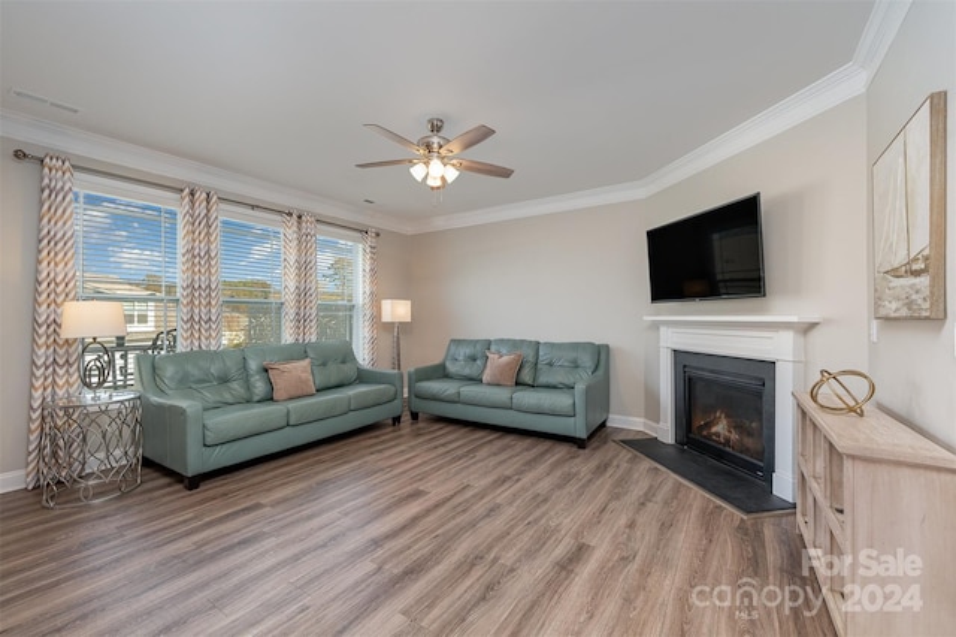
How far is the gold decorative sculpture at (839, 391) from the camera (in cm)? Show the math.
Edge pixels: (809, 392), (875, 392)
Actual size ≈ 31.1 cm
Size in the image = 875 − 809 = 66 px
Focal length ≈ 410 px
Depth = focal length × actual size ÷ size in the image = 410 × 31.1 ÷ 66 = 193.2 cm
